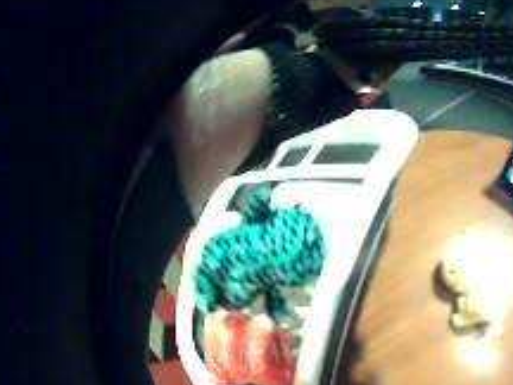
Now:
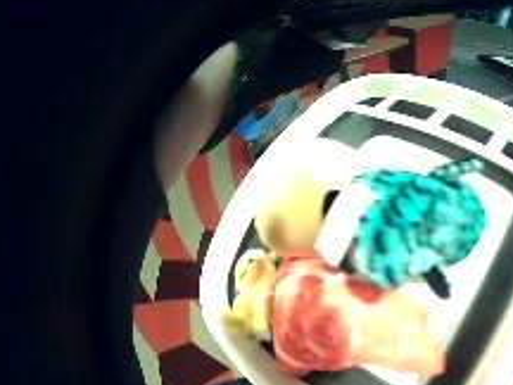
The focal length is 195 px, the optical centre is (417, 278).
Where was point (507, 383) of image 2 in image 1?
out of view
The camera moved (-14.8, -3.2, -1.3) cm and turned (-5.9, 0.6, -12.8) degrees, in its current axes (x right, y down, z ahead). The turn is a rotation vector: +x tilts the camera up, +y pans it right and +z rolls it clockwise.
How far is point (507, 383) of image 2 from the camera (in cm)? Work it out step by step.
Same point in image 1: out of view, so can't triangulate
Depth by eye ≈ 11.6 cm
